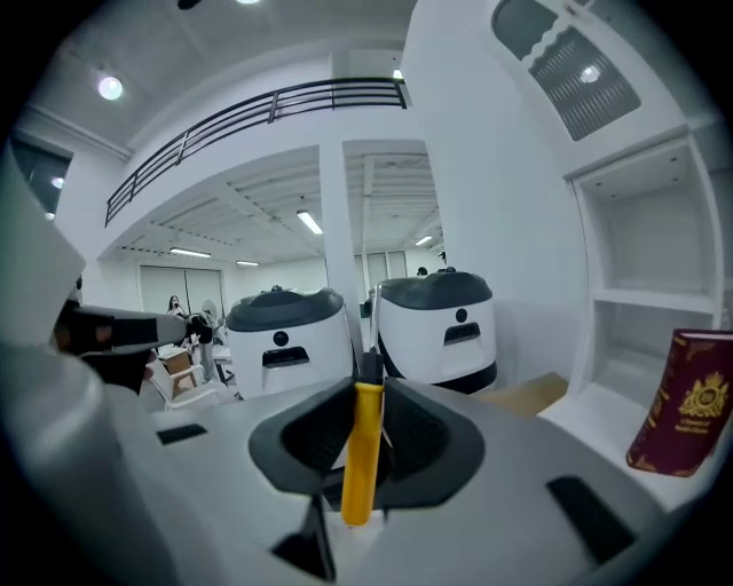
Find the depth of the spot at pixel [226, 204]. No need to be exact.
=> 217 cm
please estimate depth for the spot at pixel [357, 401]
No need to be exact.
=> 10 cm
Between the spot at pixel [419, 365] and the spot at pixel [230, 287], what's the distance? No need to be exact.
=> 750 cm
From the camera's point of view, how much farther is the spot at pixel [317, 229] than the spot at pixel [419, 365]? No need to be exact.
=> 288 cm
Give me the range from the camera to the spot at pixel [246, 392]. No need to be exact.
=> 53 cm
